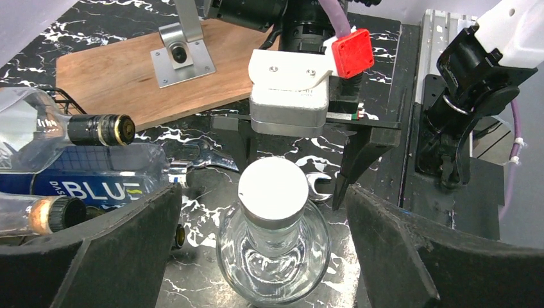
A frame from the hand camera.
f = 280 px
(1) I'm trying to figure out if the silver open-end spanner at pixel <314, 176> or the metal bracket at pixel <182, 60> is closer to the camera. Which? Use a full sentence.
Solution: Looking at the silver open-end spanner at pixel <314, 176> and the metal bracket at pixel <182, 60>, what sits nearer the lens is the silver open-end spanner.
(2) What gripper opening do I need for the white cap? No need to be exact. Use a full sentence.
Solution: The real width of the white cap is roughly 32 millimeters.
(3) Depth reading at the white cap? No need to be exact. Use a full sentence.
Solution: The white cap has a depth from the camera of 128 millimeters.
